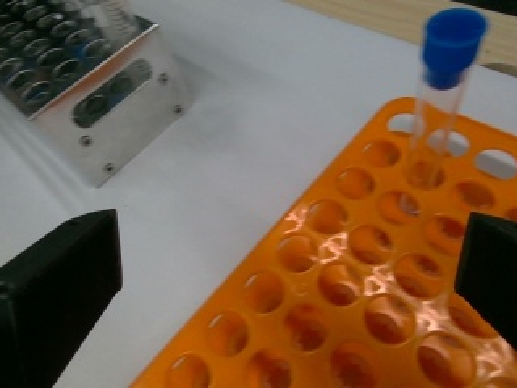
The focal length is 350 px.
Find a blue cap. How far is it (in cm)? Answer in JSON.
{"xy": [458, 26], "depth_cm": 10.0}
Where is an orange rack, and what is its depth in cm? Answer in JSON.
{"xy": [336, 311], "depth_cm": 13.9}
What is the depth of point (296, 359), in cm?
13.3
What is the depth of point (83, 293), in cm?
7.5
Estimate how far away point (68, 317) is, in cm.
7.0
